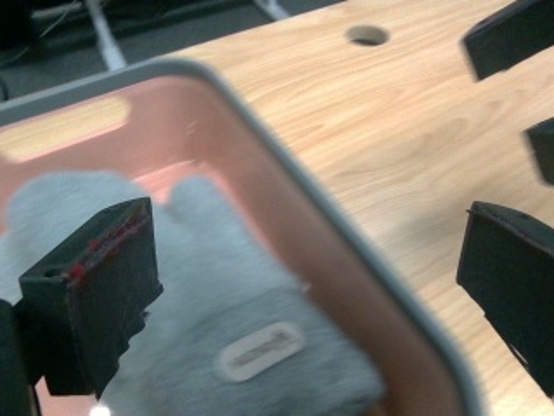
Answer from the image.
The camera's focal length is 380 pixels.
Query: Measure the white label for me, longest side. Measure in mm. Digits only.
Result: 36
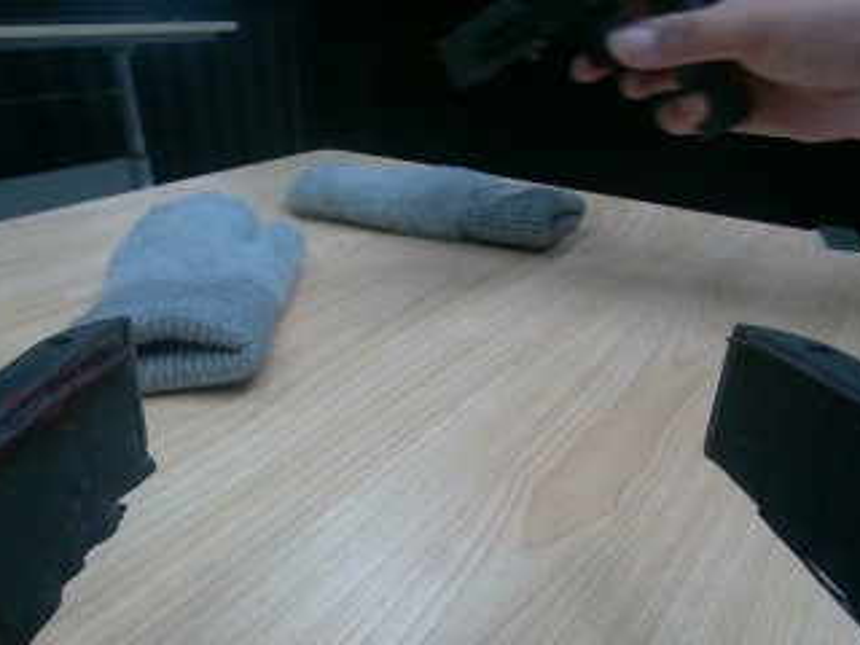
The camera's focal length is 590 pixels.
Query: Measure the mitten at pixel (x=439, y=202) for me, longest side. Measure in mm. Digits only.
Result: 211
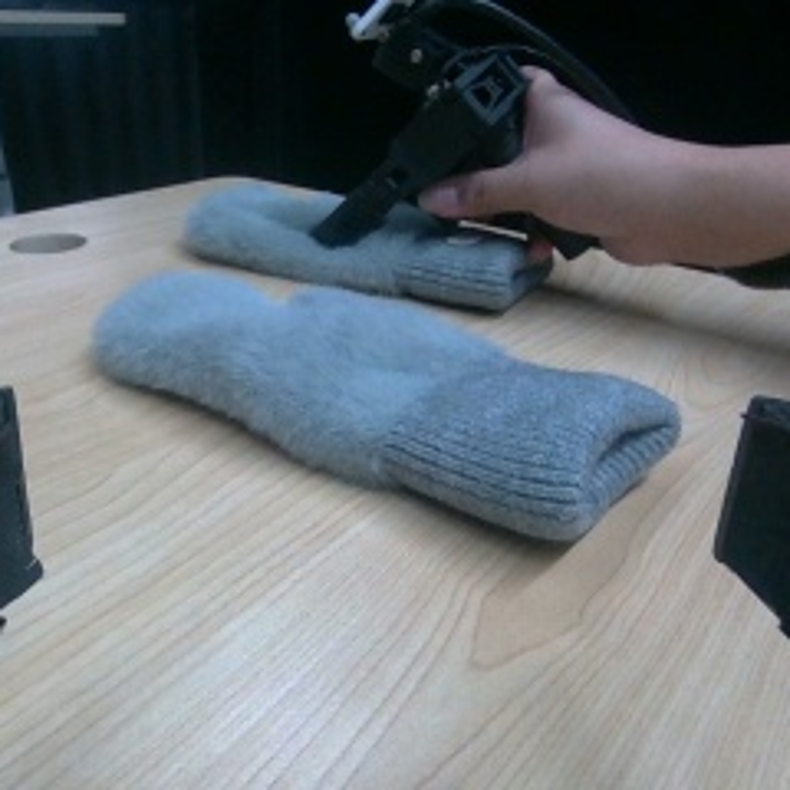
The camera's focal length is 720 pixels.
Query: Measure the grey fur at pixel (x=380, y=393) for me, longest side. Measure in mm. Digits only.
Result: 211
